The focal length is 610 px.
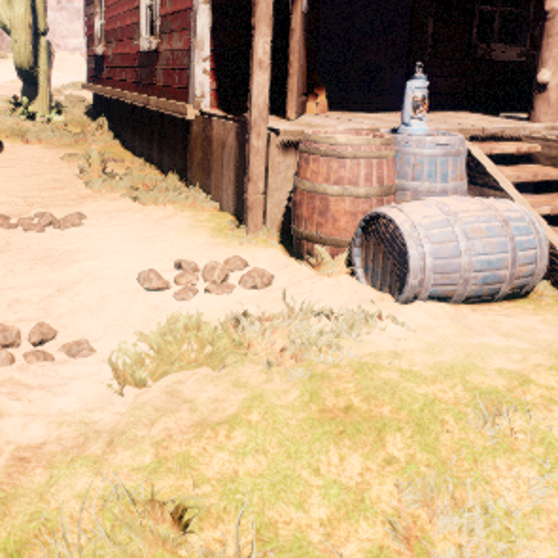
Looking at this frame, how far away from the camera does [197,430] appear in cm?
220

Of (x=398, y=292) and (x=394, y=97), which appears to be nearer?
(x=398, y=292)

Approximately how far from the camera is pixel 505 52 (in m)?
7.64

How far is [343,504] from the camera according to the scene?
2.01 metres

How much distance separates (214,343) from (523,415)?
1260 millimetres

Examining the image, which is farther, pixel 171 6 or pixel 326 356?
pixel 171 6

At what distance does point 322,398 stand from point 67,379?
1.05 metres

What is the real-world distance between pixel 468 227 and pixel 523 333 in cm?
64

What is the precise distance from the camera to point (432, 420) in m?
2.35

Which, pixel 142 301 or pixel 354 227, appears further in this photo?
pixel 354 227

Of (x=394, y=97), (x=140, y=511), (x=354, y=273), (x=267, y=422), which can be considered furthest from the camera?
(x=394, y=97)

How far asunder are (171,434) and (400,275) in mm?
1905

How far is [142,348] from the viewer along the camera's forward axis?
2903 mm

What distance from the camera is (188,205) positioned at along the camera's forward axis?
588 cm

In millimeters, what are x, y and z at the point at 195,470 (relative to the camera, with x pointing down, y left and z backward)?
(588, 274, -2006)

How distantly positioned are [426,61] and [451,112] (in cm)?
71

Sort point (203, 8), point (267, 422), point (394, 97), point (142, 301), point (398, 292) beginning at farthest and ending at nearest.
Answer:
1. point (394, 97)
2. point (203, 8)
3. point (398, 292)
4. point (142, 301)
5. point (267, 422)

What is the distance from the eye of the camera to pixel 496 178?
181 inches

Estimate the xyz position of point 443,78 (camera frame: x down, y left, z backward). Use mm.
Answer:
(-2526, -2028, -7485)

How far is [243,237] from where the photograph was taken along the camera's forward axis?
469 cm

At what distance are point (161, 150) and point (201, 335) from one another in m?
5.75

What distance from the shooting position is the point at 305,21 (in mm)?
5358

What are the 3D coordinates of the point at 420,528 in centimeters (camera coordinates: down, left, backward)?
(72, -41, -199)
